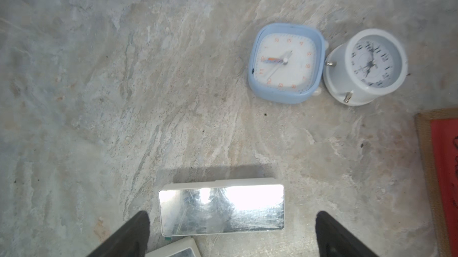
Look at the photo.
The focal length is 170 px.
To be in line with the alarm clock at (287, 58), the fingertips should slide 65 mm right.
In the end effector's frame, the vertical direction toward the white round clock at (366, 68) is up.
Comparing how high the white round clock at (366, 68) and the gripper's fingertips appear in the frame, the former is higher.
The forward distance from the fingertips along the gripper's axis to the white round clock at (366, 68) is 158 mm.
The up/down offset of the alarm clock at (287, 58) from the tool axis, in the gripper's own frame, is 57 mm up.
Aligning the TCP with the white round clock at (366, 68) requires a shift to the right.
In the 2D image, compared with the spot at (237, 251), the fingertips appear higher.
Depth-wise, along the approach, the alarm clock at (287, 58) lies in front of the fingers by 165 mm.
